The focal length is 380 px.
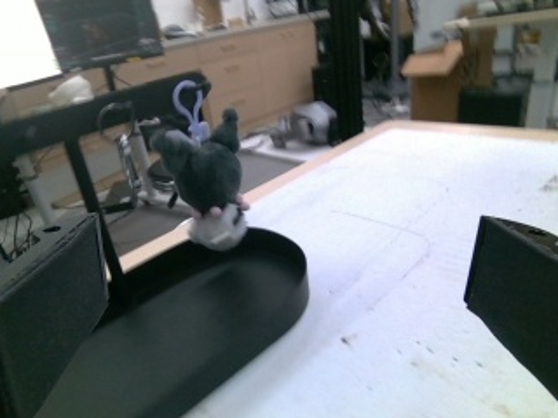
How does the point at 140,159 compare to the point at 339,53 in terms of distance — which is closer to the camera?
the point at 339,53

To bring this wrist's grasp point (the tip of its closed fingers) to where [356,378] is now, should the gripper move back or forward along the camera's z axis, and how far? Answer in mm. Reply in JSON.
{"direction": "forward", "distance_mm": 149}

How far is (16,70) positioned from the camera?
137.9 centimetres

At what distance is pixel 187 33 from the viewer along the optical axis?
2737 mm

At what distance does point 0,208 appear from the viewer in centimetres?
227.4

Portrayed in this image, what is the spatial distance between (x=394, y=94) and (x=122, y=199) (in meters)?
2.519

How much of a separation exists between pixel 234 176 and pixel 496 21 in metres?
1.925

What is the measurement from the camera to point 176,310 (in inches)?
13.59

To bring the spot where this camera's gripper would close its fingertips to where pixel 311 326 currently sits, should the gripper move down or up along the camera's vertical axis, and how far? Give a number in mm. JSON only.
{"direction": "down", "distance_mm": 88}

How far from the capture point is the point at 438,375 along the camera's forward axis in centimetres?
25.9

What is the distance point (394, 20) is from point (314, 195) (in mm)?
3398

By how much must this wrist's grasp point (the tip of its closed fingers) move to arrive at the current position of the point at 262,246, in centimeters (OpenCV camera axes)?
(-1.8, 3.2, 28.9)

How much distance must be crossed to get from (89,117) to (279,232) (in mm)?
247

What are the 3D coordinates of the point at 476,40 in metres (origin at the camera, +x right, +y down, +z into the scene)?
(1.089, -0.932, 2.178)

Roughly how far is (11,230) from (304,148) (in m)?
1.874

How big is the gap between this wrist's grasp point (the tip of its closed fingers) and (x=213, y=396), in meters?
0.199

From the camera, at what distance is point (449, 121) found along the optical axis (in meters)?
2.304

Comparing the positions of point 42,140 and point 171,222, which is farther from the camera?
point 171,222

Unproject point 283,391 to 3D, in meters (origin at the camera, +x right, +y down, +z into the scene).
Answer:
(0.003, 0.125, 0.261)

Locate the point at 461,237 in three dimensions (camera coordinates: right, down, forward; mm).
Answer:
(182, 29, 396)

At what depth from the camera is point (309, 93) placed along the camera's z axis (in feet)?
11.873

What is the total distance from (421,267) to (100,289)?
32.8 cm

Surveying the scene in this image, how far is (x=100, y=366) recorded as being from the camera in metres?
0.295

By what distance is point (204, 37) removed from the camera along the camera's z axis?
8.916 feet

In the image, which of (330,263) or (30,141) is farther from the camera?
(330,263)

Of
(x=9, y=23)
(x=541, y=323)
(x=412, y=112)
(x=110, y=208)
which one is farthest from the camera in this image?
(x=412, y=112)

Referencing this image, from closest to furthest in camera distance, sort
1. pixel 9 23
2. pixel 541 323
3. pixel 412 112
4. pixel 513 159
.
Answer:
pixel 541 323 < pixel 513 159 < pixel 9 23 < pixel 412 112
